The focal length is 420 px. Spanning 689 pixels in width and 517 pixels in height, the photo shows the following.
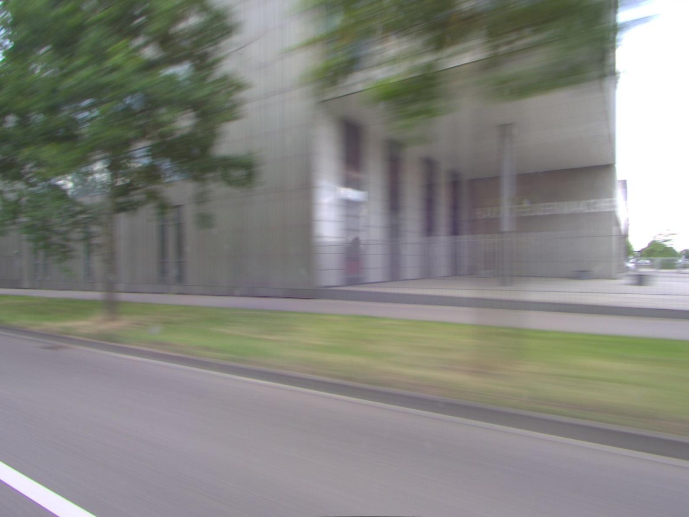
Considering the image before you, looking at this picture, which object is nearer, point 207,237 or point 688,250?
point 688,250

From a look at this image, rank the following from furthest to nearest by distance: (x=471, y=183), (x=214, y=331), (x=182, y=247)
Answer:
1. (x=471, y=183)
2. (x=182, y=247)
3. (x=214, y=331)

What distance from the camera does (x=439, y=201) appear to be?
84.5 feet

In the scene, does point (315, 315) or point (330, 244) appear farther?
point (330, 244)

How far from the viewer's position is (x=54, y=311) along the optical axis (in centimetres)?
1440

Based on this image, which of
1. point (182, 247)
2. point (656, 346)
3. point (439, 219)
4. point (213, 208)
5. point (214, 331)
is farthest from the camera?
point (439, 219)

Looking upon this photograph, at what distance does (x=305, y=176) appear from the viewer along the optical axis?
16.3 meters

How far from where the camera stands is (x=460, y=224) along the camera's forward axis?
28.9 m

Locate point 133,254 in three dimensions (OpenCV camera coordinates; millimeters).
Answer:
(-11202, -174, 23195)

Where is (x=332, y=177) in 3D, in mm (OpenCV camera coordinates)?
(-456, -3073, 16812)

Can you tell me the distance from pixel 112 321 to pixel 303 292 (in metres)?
7.38

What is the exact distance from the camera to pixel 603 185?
85.2 feet

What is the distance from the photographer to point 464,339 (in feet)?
26.3

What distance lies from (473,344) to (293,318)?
17.2 feet

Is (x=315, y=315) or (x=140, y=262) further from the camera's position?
(x=140, y=262)

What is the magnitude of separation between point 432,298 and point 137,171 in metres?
9.86

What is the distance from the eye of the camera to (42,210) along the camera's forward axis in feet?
44.9

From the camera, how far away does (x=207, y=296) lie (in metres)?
18.4

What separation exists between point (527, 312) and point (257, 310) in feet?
25.4

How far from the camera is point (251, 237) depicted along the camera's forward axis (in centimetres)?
1805

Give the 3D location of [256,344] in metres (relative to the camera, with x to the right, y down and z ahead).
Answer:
(-1.62, 1.53, 7.88)

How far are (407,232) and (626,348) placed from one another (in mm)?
15592

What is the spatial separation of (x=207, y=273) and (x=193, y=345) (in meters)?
12.7
